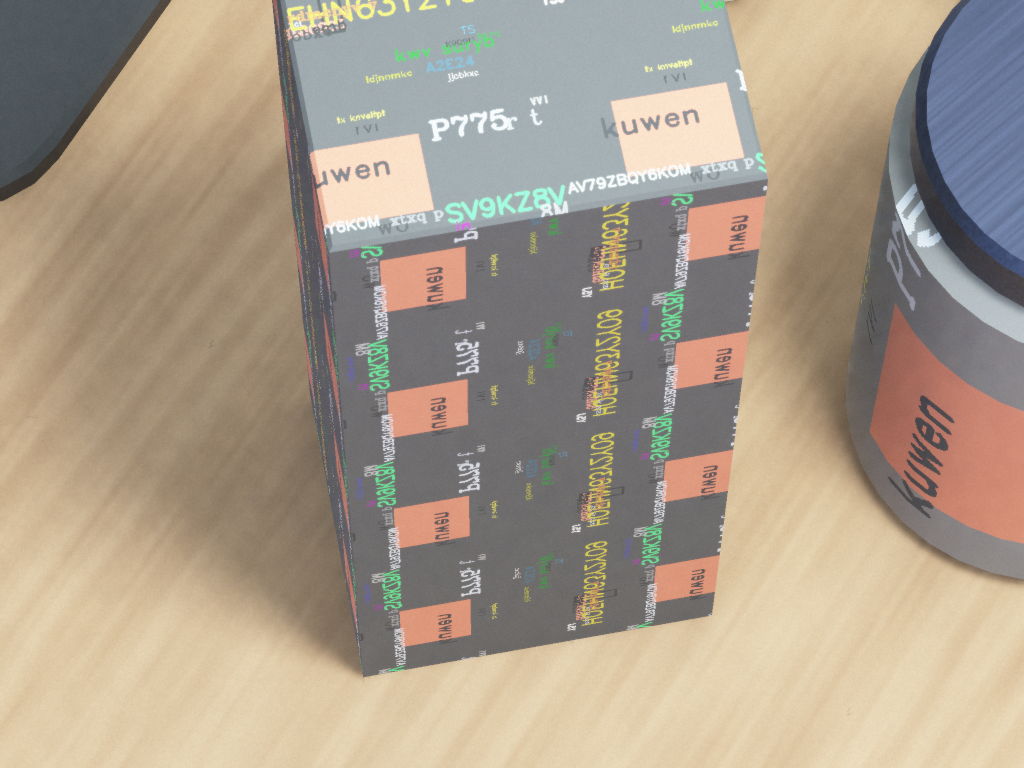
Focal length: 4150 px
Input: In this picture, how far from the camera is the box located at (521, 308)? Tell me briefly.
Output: Approximately 0.730 m.
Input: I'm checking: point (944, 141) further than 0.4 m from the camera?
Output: Yes
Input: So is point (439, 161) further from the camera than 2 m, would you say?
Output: No
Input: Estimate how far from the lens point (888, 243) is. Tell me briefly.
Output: Looks like 0.812 m.
